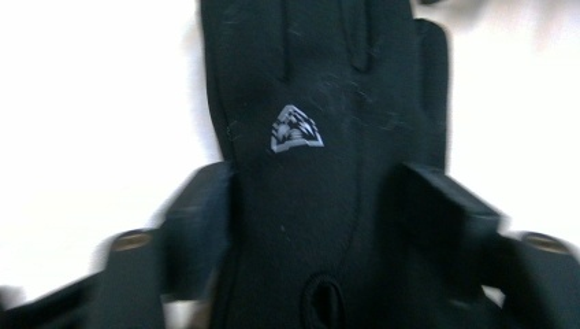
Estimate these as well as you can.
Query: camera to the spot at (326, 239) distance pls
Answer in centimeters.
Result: Approx. 8.7 cm.
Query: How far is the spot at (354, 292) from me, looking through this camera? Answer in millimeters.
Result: Approx. 85 mm.
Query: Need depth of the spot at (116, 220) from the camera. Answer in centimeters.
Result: Approx. 10.3 cm.
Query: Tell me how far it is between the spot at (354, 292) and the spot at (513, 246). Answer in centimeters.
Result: Approx. 4.2 cm.
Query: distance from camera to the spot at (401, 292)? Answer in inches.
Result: Approx. 3.3 in.
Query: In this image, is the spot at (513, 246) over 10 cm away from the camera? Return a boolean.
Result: False
